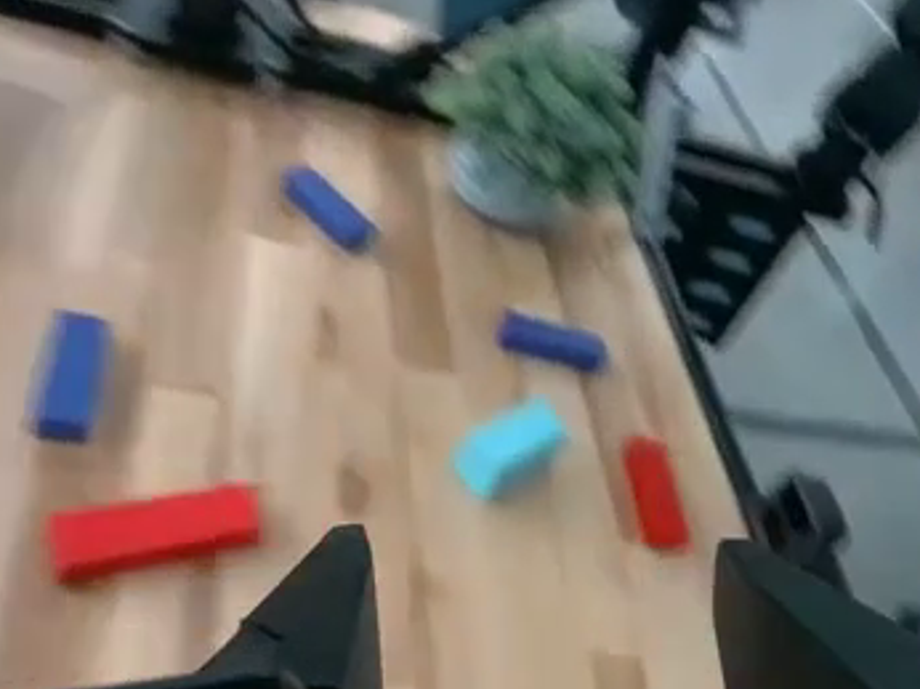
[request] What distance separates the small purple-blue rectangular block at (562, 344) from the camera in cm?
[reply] 58.6 centimetres
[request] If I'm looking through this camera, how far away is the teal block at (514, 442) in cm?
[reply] 48.6 centimetres
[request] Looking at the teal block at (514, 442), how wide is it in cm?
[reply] 4.0 centimetres
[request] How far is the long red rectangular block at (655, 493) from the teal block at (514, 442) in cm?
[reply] 9.8 centimetres
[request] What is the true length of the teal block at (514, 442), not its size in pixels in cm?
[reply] 6.6 centimetres
